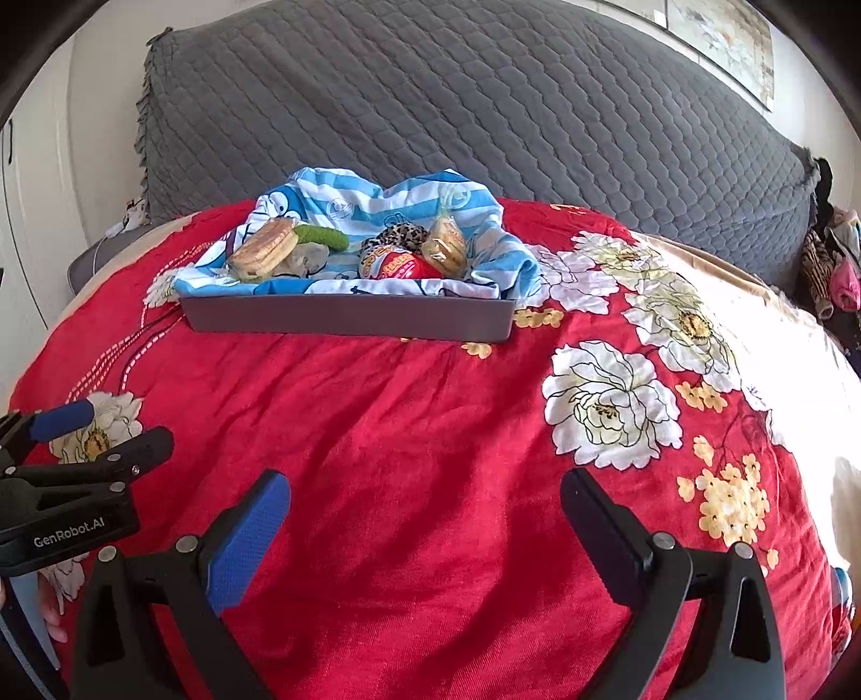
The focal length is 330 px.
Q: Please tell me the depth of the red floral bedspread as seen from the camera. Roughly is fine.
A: Close to 5 inches.
